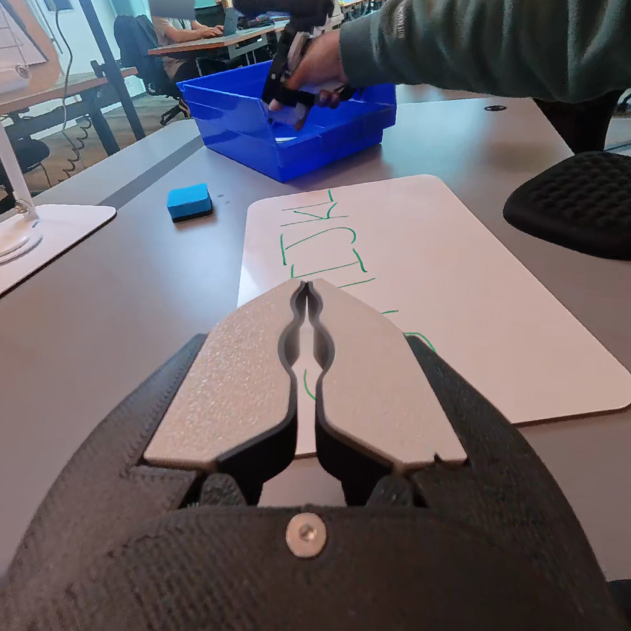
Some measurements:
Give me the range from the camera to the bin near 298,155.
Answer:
16.7 inches
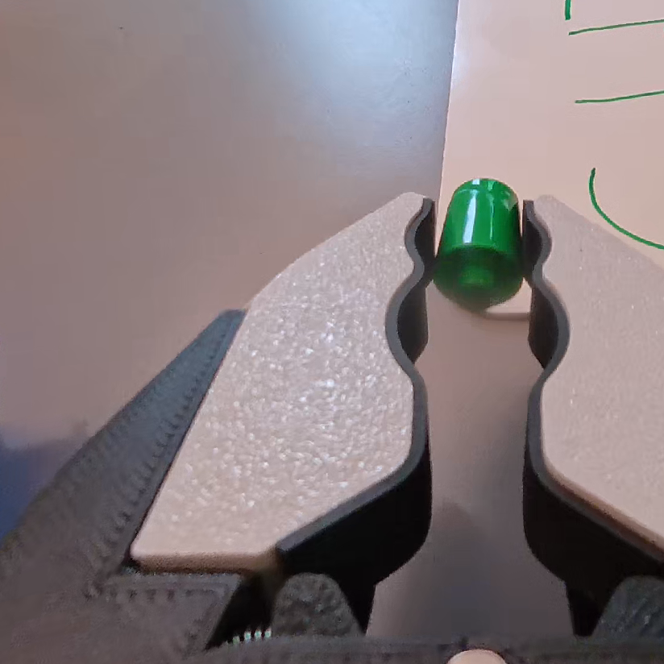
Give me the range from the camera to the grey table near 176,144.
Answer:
10.1 inches
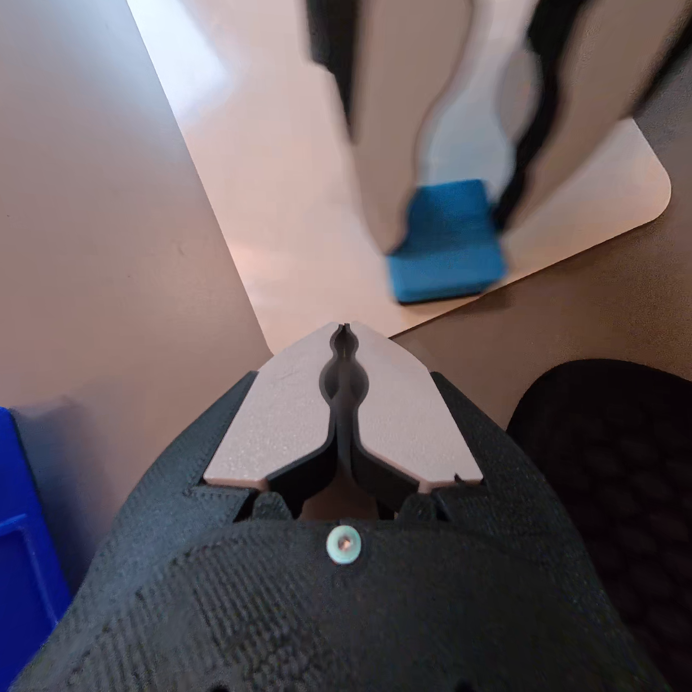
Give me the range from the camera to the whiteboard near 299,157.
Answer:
6.3 inches
